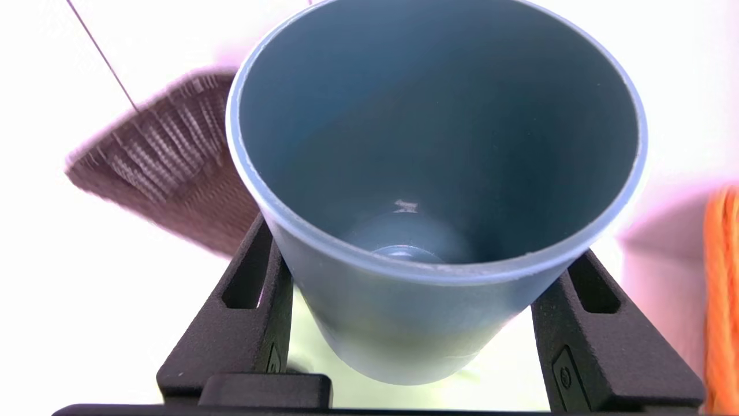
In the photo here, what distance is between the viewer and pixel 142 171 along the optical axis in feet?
1.296

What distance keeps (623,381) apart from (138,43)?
59.9 centimetres

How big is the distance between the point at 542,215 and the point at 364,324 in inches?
2.32

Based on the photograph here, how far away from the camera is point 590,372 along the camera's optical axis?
0.234 feet

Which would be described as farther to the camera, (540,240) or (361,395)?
(361,395)

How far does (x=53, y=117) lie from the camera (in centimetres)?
52.3

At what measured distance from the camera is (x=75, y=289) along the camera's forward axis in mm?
370

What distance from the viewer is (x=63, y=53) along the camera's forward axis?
51.0 cm

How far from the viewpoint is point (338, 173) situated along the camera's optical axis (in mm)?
128

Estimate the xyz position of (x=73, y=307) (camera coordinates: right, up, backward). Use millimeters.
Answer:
(-287, -92, -355)

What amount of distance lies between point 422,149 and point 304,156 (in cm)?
4.2

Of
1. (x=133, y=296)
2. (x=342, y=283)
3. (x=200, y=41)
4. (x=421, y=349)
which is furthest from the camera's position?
(x=200, y=41)

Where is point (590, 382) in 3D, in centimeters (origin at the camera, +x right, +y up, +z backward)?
(4.2, -3.3, -7.1)

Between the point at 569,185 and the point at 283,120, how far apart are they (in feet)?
0.234

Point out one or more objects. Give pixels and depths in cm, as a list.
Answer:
- cup (438,174): 13.6 cm

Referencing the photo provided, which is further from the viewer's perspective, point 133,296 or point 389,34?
point 133,296

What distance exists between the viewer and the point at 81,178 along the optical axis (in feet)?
1.083

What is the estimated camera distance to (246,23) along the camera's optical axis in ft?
1.228
